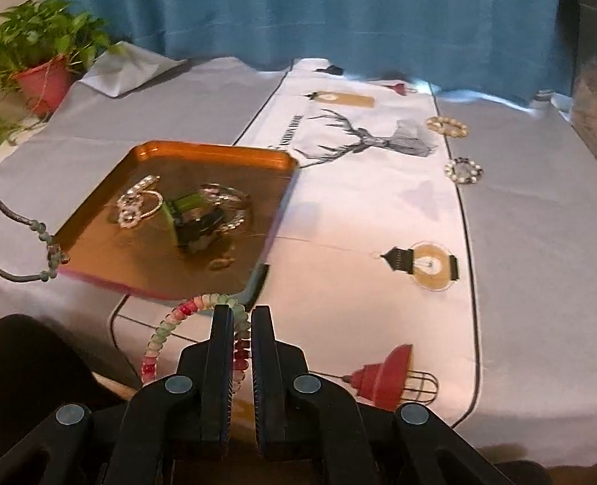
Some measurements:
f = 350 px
Which one is deeper in the image, the point at (194, 379) or the point at (110, 261)?
a: the point at (194, 379)
b: the point at (110, 261)
=> b
Along the viewing direction, how far away is the point at (238, 196)?
a: 695 millimetres
b: 410 millimetres
=> b
Give me the depth of the point at (414, 138).
a: 1587 millimetres
b: 2790 millimetres
c: 513 millimetres
d: 903 millimetres
=> c
What's the camera's distance to the point at (335, 137)?
a: 354 millimetres
b: 514 millimetres
=> b
The point at (53, 12) — depth?
a: 2216 millimetres
b: 496 millimetres
c: 816 millimetres
d: 1345 millimetres
=> b
Depth to the point at (155, 65), please.
a: 329 millimetres
b: 688 millimetres
c: 158 millimetres
d: 76 millimetres
=> b
In three-dimensional space, how far apart are the point at (155, 65) and the point at (110, 261)?
a: 569 millimetres
b: 832 millimetres
c: 266 millimetres
d: 389 millimetres
=> a
Estimate how far the point at (194, 379) lies from the point at (53, 12) in the physical scene.
a: 566 millimetres
b: 1784 millimetres
c: 830 millimetres
d: 1217 millimetres
=> c
